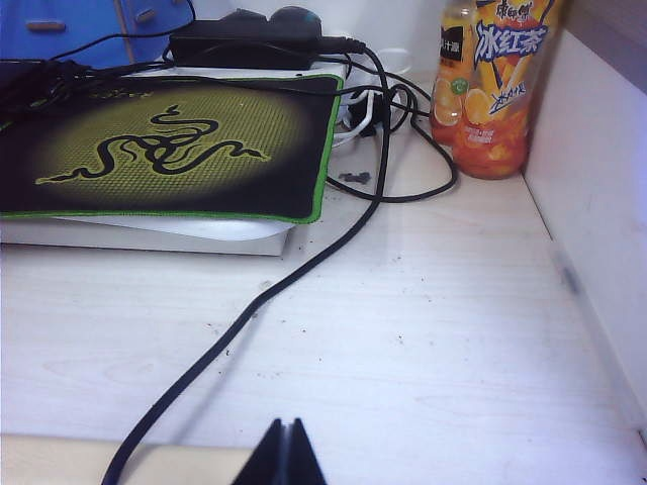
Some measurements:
1. Can you tell if point <502, 448> is closer to the camera than point <356, 100>? True or false?
true
2. For this image, determine the depth of point <152, 381>.
10.4 inches
3. Camera-to-point <371, 350> range?
10.9 inches
4. Along the viewing direction, how far away is point <344, 414>?
9.6 inches
5. If I'm looking through this camera, how far away is point <119, 373>?
10.6 inches
6. If I'm looking through this camera, how far away is point <59, 379>?
10.5 inches
7. Estimate the true distance between point <119, 373> and point <371, 350>.
5.8 inches
